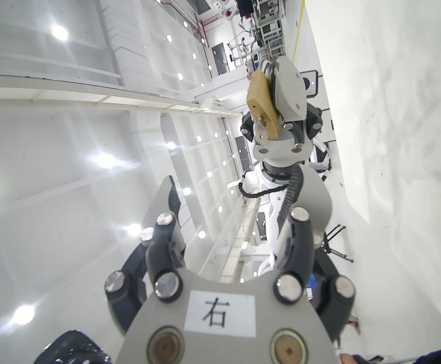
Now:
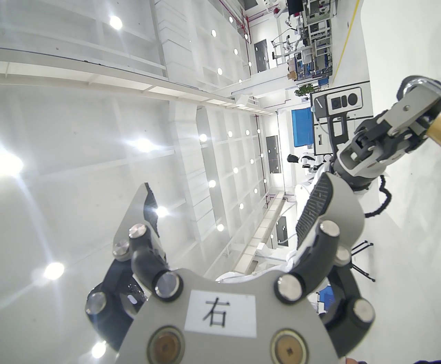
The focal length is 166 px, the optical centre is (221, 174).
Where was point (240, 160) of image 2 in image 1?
[213, 163]
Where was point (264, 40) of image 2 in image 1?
[221, 44]
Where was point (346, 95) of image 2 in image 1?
moved
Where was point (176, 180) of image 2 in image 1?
[148, 193]
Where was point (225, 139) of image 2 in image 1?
[195, 144]
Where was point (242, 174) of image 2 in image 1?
[216, 177]
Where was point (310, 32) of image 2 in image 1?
[263, 33]
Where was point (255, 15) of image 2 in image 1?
[210, 19]
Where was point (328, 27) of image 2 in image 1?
[279, 28]
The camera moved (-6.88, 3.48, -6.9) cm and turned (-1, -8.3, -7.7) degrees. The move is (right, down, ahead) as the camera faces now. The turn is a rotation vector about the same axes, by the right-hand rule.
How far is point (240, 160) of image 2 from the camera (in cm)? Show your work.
In image 1: (213, 163)
Lens distortion: small
Corrected for the turn = (213, 163) rotated by (1, 8.3, 7.7) degrees = (239, 161)
Shift in x = 239 - 240 = -1 px, too small to triangulate
Depth ≈ 583.4 cm
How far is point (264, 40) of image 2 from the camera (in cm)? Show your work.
In image 1: (221, 44)
Lens distortion: too large to triangulate
Depth ≈ 570.1 cm
